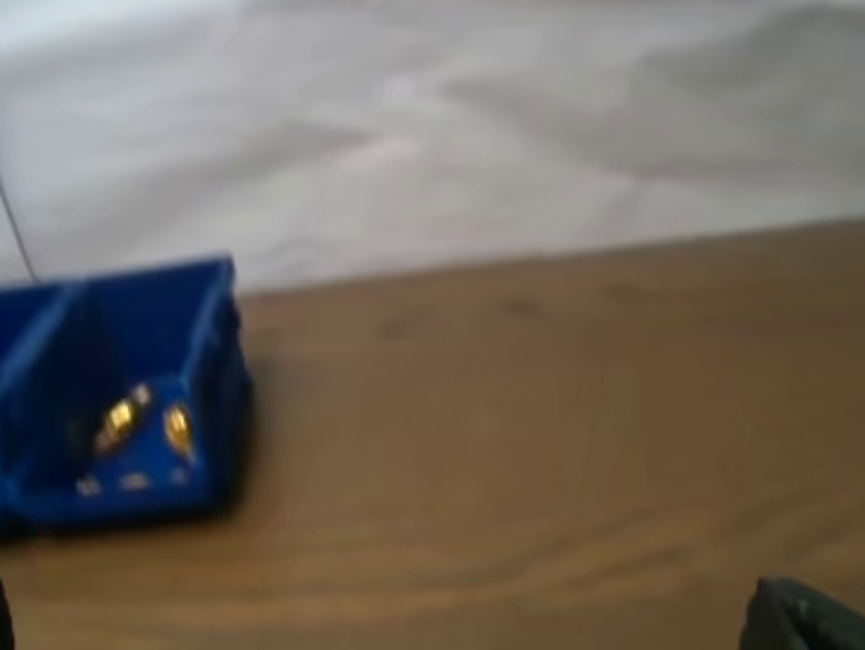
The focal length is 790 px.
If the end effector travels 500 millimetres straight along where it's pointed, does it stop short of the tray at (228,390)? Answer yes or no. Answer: No
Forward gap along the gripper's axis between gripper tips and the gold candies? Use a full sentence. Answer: To be level with the gold candies, the gripper must still advance 319 millimetres.
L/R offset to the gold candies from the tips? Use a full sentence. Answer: The horizontal offset in the image from the tool tip to the gold candies is 157 millimetres to the left.
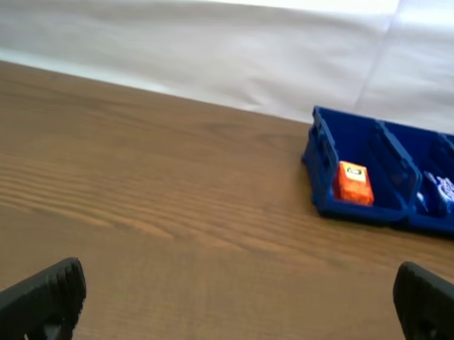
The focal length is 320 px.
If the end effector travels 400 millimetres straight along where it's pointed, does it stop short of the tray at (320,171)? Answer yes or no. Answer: No
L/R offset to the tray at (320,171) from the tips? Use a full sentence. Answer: The horizontal offset in the image from the tool tip to the tray at (320,171) is 90 millimetres to the right.
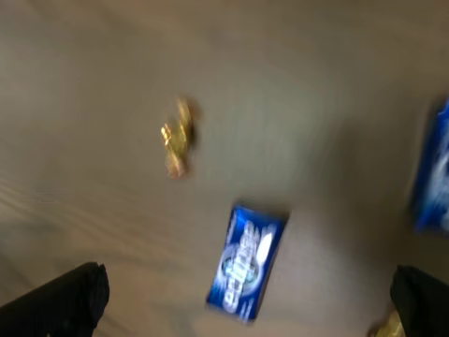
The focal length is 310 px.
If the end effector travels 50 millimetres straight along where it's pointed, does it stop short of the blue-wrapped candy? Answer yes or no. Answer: Yes
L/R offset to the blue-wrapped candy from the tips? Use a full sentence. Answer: The horizontal offset in the image from the tool tip to the blue-wrapped candy is 6 millimetres to the left.
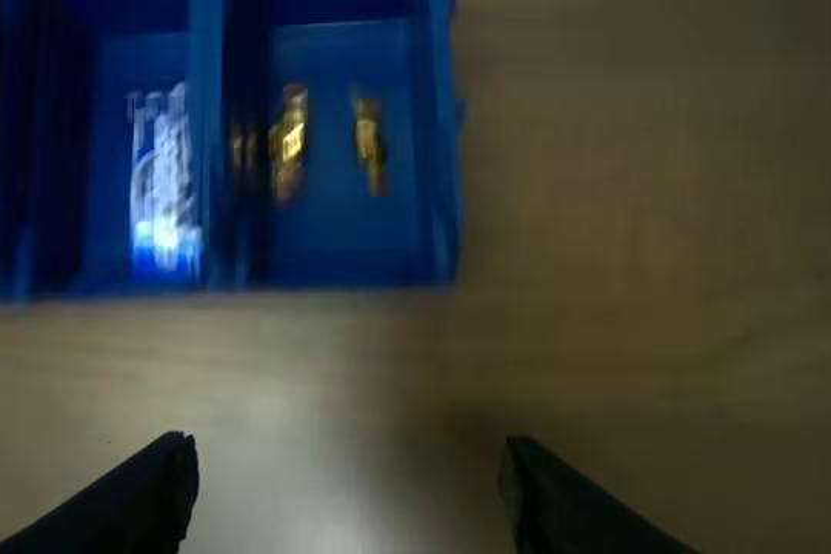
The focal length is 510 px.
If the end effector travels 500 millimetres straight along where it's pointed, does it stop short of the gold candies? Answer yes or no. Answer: No
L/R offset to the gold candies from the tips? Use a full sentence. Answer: The horizontal offset in the image from the tool tip to the gold candies is 43 millimetres to the left.
